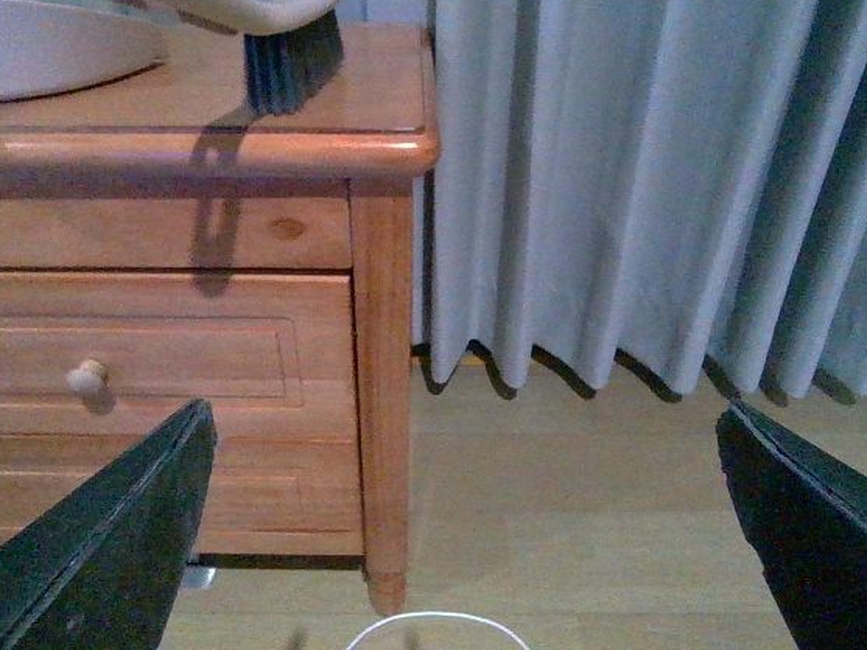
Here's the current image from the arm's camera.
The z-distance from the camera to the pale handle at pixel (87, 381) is 43.2 centimeters.
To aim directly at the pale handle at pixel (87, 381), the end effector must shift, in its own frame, down.
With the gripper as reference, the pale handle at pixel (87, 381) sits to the left.
